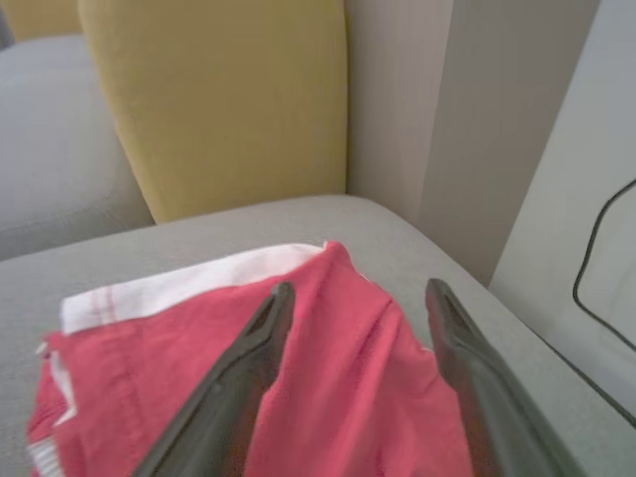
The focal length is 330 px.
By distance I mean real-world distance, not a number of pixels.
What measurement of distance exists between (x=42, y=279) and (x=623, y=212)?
63.0 cm

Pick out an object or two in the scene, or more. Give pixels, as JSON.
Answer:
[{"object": "dark cable", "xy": [618, 195]}, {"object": "garment", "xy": [327, 371]}]

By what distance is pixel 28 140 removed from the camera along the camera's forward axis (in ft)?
2.022

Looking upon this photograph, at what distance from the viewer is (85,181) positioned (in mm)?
532

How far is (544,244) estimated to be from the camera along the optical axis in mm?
489

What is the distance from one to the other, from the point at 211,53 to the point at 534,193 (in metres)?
0.496

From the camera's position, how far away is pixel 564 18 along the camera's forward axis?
362mm

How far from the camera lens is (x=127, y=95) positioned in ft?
1.295

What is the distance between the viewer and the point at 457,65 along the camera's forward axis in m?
0.345

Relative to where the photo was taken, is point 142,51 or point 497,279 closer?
point 142,51

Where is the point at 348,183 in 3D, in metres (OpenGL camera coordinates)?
(0.053, 0.095, -0.574)

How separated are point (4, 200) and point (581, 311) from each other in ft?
2.773

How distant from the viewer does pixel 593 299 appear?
427 millimetres

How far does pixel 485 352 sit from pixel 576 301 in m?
0.529

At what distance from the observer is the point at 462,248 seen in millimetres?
517

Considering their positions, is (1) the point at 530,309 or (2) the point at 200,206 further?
(1) the point at 530,309

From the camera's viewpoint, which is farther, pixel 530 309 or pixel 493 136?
pixel 530 309

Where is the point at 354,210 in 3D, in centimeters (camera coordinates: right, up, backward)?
(4.7, 3.5, -41.6)
